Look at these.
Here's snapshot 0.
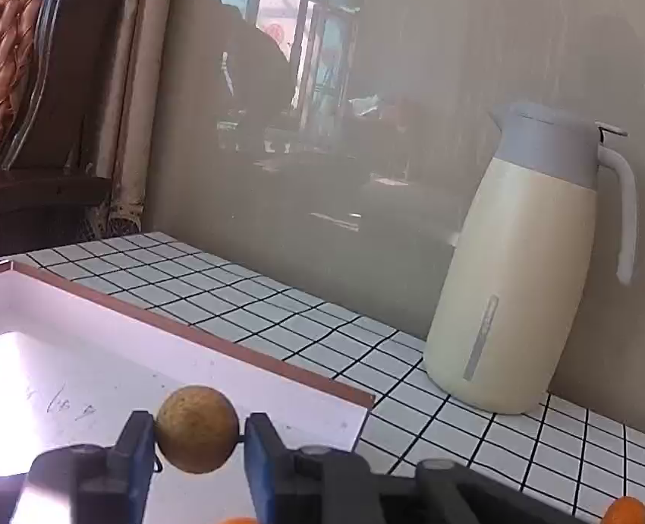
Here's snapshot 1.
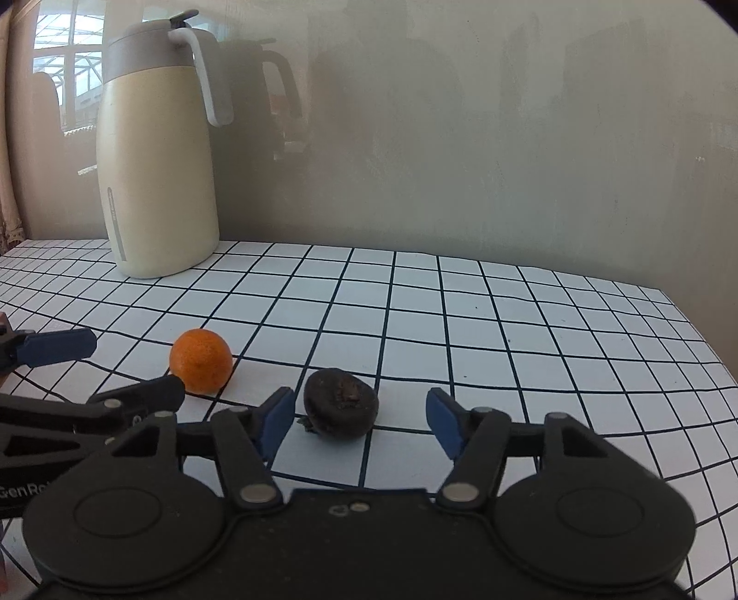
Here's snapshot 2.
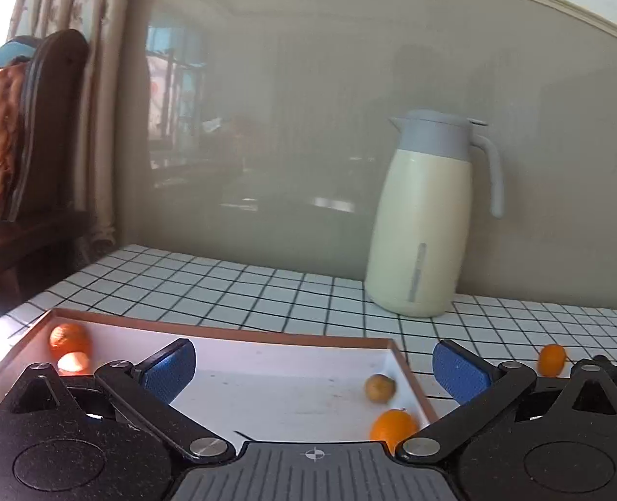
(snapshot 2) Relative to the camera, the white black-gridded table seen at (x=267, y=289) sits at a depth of 514 mm.
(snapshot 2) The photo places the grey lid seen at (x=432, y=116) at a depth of 414 mm.
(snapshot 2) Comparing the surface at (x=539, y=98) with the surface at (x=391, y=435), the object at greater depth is the surface at (x=539, y=98).
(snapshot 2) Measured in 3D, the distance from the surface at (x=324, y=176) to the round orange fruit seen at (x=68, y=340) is 444 mm.
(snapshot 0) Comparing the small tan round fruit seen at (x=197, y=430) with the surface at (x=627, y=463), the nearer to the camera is the small tan round fruit seen at (x=197, y=430).
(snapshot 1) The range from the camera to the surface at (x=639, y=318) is 281 mm.
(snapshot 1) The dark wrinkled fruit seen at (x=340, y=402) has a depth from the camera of 168 mm.
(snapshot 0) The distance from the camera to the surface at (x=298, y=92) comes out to 705 mm.
